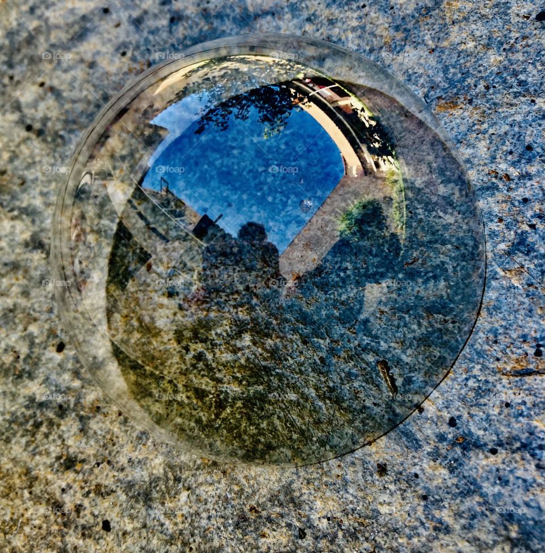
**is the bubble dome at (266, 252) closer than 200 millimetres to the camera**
yes

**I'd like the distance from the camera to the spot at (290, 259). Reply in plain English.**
From the viewpoint of this photo, the spot at (290, 259) is 118 millimetres away.

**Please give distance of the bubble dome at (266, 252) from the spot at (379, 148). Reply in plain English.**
The distance separating the bubble dome at (266, 252) and the spot at (379, 148) is roughly 27 millimetres.

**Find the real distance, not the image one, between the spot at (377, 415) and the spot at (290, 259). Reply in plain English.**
Measured in 3D, the distance from the spot at (377, 415) to the spot at (290, 259) is 38 millimetres.

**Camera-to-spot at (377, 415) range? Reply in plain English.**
Measured from the camera, the spot at (377, 415) is 134 millimetres away.

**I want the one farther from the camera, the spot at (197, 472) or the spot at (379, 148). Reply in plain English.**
Between the spot at (197, 472) and the spot at (379, 148), the one lying at greater depth is the spot at (197, 472).

